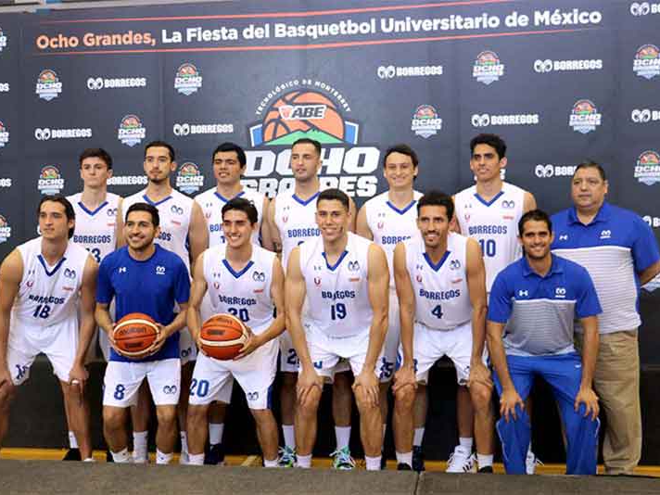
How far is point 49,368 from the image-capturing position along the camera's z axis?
536 cm

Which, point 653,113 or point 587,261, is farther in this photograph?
point 653,113

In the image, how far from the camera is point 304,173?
4.84 meters

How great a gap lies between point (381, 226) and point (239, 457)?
1.78 meters

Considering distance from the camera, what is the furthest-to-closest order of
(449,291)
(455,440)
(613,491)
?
(455,440)
(449,291)
(613,491)

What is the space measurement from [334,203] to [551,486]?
6.28ft

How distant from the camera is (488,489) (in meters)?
2.77

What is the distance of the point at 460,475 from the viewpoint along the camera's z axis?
295 cm

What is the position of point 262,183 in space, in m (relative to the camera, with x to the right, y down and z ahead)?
(-0.46, -0.44, 5.59)

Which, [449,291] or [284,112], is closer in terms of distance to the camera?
[449,291]

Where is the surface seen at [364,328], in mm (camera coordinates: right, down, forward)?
(188, 438, 4408)

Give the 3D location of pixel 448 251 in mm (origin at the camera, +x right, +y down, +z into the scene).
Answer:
(624, 22, 4319)

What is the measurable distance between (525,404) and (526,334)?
1.18 ft

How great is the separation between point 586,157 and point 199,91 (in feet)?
8.69

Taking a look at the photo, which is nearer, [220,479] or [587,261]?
[220,479]

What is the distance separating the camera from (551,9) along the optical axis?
17.4ft

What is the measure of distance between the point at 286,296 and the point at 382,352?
0.61 metres

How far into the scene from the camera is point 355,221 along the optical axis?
497cm

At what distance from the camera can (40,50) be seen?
5803 mm

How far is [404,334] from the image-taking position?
4274 millimetres

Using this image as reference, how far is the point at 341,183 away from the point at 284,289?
1.33 metres

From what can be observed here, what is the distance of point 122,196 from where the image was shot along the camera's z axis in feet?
18.9

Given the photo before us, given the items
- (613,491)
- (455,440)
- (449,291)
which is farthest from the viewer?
(455,440)
